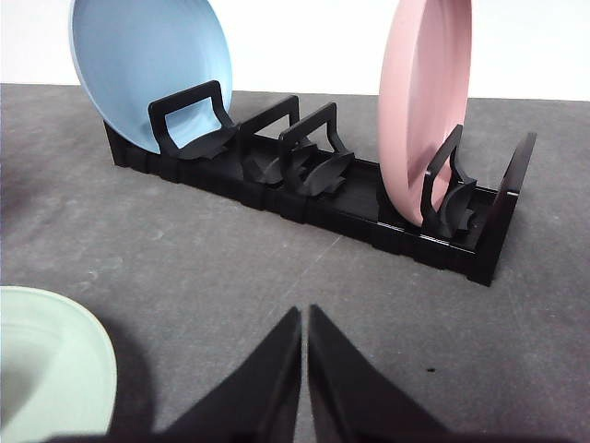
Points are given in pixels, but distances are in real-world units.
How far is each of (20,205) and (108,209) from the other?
8.5cm

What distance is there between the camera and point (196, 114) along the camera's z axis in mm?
485

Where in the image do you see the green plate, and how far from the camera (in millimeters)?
(41, 370), 239 millimeters

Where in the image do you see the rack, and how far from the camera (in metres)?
[313,185], 0.392 metres

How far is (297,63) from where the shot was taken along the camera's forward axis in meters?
0.676

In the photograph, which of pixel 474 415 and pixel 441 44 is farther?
pixel 441 44

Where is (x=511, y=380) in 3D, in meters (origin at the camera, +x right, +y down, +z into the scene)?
(0.120, 0.092, 0.242)

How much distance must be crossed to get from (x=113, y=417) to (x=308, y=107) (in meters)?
0.510

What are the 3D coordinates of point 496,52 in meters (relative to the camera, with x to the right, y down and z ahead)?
(0.294, -0.255, 0.637)

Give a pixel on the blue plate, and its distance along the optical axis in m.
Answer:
(148, 65), 0.447 m

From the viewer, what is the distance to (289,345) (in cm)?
9.8

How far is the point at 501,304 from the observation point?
29.3cm

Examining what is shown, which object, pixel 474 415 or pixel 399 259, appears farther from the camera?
pixel 399 259

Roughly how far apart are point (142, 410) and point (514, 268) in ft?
0.909

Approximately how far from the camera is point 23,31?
692 mm

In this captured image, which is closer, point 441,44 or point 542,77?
point 441,44

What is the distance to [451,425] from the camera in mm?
219

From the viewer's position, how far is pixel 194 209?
1.293 ft

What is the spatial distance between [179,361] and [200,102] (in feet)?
1.057

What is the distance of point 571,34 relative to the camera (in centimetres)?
61.3
